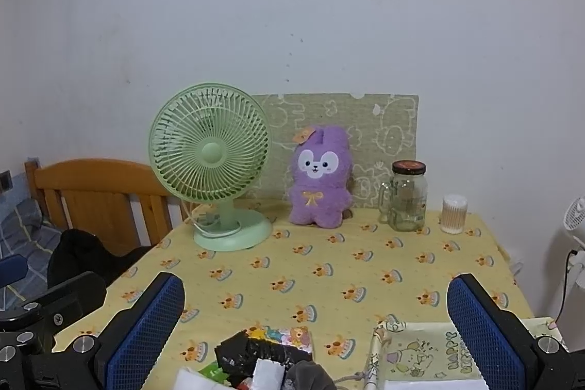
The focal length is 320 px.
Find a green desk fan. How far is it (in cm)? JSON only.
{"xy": [210, 133], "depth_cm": 49.9}
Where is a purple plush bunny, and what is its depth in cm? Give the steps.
Pixel: (321, 161)
Opposite edges: (319, 127), (320, 227)
Apparent size = √((320 − 319)² + (227 − 127)²) = 100 px
Physical size ≈ 22.4 cm
Distance = focal length × physical size / apparent size = 320 × 22.4 / 100 = 71.7 cm
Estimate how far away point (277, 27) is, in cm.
68.0
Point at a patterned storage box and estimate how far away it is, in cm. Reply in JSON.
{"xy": [419, 352], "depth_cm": 27.8}
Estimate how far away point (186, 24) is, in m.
0.710
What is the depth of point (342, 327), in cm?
40.5
